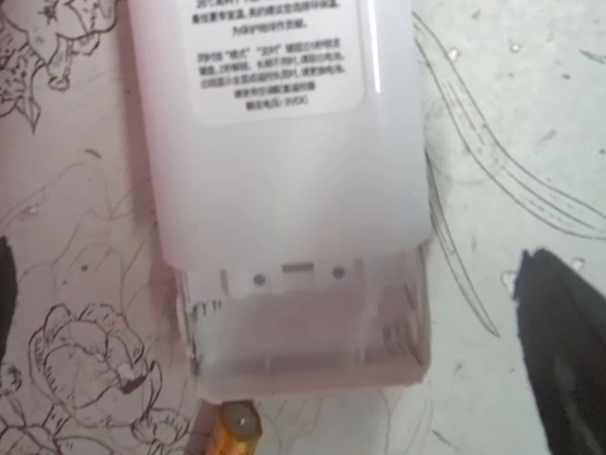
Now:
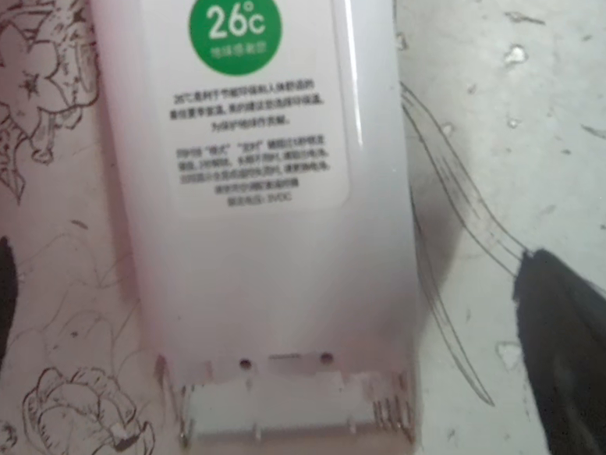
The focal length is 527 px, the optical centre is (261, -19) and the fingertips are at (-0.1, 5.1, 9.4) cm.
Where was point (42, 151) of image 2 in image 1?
[59, 78]
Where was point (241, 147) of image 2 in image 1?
[260, 51]
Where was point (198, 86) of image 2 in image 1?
out of view
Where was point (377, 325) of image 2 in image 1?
[390, 233]
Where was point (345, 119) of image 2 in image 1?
[360, 23]
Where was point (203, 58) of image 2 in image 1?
out of view
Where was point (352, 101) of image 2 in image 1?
[366, 6]
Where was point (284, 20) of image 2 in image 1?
out of view
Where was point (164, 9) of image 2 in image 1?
out of view
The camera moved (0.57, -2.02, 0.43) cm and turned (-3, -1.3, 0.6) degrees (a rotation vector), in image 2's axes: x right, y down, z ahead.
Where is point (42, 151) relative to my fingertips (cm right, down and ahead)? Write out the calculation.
Same point in image 1: (59, 78)
Lens distortion: small
Corrected for the turn = (59, 78) rotated by (3, 1.3, -0.6) degrees = (75, 51)
Parallax in y = 51 - 151 = -100 px
Pixels from centre = 51 - (-19) = 70 px
Depth = (focal length · move down - pixels from centre · move ahead) / parallax = (527 · (-2.02) - 70 · 0.43) / (-100) = (-1064.54 - 30.1) / (-100) = -1094.64 / (-100) = 10.9 cm
Right of the camera ≈ -4.5 cm
Down from the camera ≈ 3.3 cm
Offset = (right, down, depth) - fingertips = (-4.5, 3.3, 10.9) - (-0.1, 5.1, 9.4) = (-4.4, -1.8, 1.5) cm
Would closing now pinch that exact spot? no
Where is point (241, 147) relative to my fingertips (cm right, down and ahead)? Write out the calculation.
Same point in image 1: (260, 51)
Lens distortion: small
Corrected for the turn = (260, 51) rotated by (3, 1.3, -0.6) degrees = (273, 23)
Parallax in y = 23 - 147 = -124 px
Pixels from centre = 23 - (-19) = 42 px
Depth = (focal length · move down - pixels from centre · move ahead) / parallax = (527 · (-2.02) - 42 · 0.43) / (-124) = (-1064.54 - 18.06) / (-124) = -1082.6 / (-124) = 8.7 cm
Right of the camera = (x - centre x) · depth / focal length = (241 - 261) · 8.7 / 527 = -0.3 cm
Down from the camera = (y - centre y) · depth / focal length = (147 - (-19)) · 8.7 / 527 = 2.7 cm
Offset = (right, down, depth) - fingertips = (-0.3, 2.7, 8.7) - (-0.1, 5.1, 9.4) = (-0.2, -2.4, -0.7) cm
Would closing now pinch that exact spot? no
